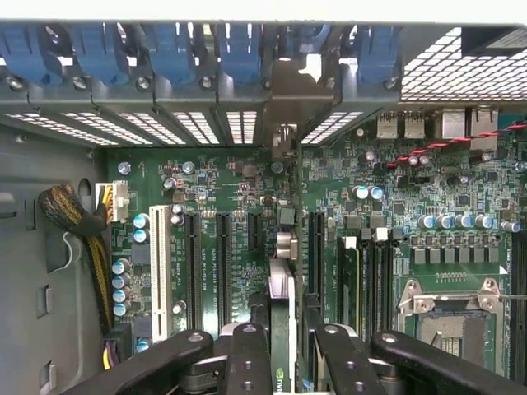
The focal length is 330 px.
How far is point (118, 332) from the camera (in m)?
0.20
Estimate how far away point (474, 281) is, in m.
0.22
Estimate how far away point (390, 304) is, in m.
0.22
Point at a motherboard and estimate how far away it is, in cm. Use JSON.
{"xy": [405, 248], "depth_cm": 22.1}
